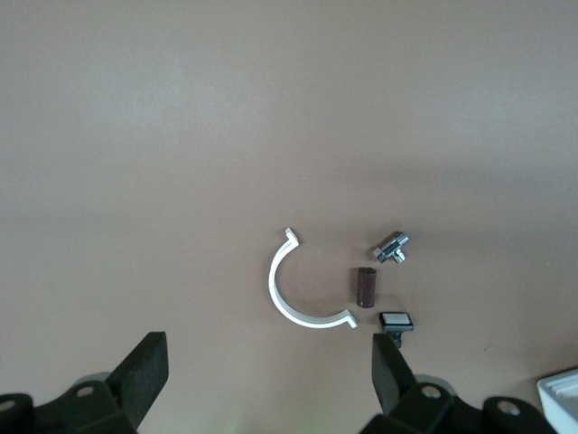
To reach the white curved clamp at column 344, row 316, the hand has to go right.
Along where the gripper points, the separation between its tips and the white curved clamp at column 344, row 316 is 41.0 cm.
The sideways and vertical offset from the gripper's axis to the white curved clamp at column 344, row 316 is 9.8 cm right and 13.4 cm down.
